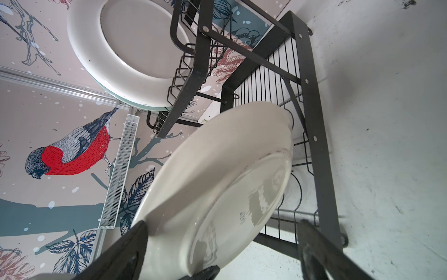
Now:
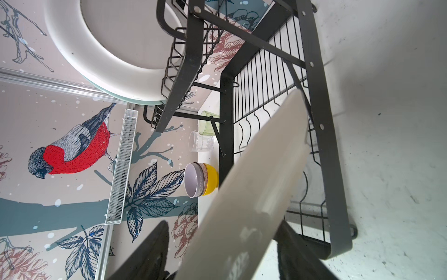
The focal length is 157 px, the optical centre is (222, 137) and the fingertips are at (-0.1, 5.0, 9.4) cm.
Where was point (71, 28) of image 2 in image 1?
[90, 37]
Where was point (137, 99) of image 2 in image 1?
[144, 105]
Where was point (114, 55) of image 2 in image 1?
[126, 64]
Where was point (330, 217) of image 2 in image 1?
[321, 226]
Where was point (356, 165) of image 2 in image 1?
[347, 176]
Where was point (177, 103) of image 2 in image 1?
[181, 110]
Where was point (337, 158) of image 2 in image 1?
[330, 170]
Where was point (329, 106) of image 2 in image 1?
[323, 120]
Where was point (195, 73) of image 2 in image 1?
[200, 84]
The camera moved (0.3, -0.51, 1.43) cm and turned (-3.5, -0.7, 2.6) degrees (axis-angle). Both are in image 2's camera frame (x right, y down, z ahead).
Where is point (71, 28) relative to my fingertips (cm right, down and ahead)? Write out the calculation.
In image 1: (90, 37)
Lens distortion: small, but non-square pixels can throw off triangulation
Estimated depth ≈ 18.9 cm
Right of the camera ≈ -18.3 cm
Down from the camera ≈ -12.4 cm
Offset = (right, down, depth) - fingertips = (-18.3, -12.4, 18.9) - (-0.1, 5.0, 9.4) = (-18.2, -17.4, 9.5) cm
If I closed now, would that point be between the fingertips? no
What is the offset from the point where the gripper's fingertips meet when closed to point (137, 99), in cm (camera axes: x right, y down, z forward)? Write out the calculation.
In image 1: (144, 105)
Lens distortion: small
With the camera's turn undone = (144, 105) rotated by (3.5, 0.7, -2.6) degrees = (144, 99)
Shift in x = 144 - 137 = 7 px, too small to triangulate
Estimated depth ≈ 22.8 cm
Right of the camera ≈ -12.5 cm
Down from the camera ≈ -5.1 cm
Offset = (right, down, depth) - fingertips = (-12.5, -5.1, 22.8) - (-0.1, 5.0, 9.4) = (-12.4, -10.1, 13.4) cm
If I closed now, would that point be between the fingertips? no
